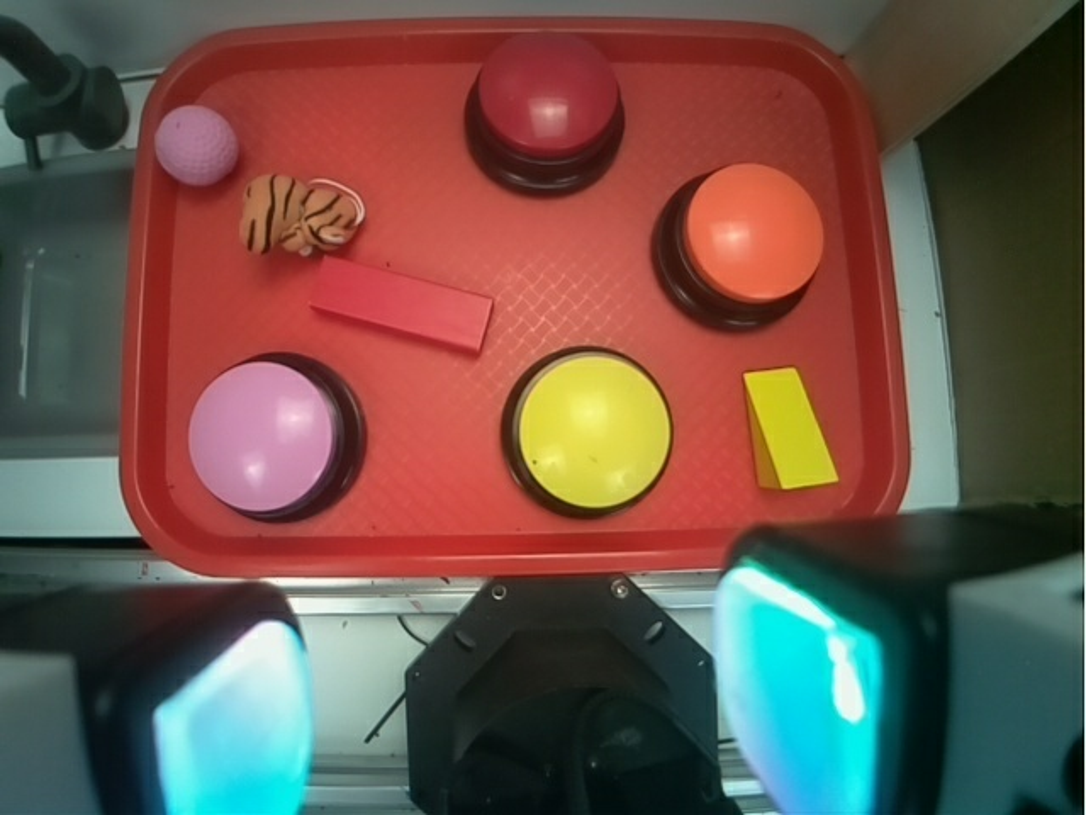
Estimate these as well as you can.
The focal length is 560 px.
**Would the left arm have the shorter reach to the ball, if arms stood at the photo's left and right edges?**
yes

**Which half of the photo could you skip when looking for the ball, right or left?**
right

